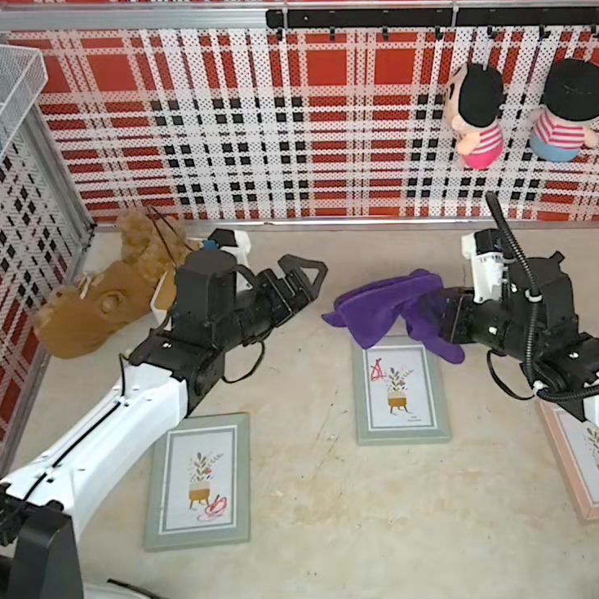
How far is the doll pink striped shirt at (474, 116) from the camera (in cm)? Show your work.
Real size ~ 17.7 cm
Edges: (472, 62), (477, 171)
Size in the image = sqrt((477 - 472)**2 + (171 - 62)**2) = 109 px
Focal length ~ 600 px
Distance from the camera = focal length * real size / size in the image = 600 * 17.7 / 109 = 97.4 cm
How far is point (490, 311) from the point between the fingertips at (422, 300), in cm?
12.8
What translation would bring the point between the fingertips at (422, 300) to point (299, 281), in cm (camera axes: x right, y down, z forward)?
-16.3, -2.7, -10.3
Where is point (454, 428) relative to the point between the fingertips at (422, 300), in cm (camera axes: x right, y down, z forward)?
6.5, 20.5, 11.0
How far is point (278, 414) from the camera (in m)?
0.97
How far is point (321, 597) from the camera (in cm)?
79.4
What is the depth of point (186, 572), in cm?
82.1
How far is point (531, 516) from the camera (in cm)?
86.7
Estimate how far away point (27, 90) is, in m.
0.85
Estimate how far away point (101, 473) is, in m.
0.49
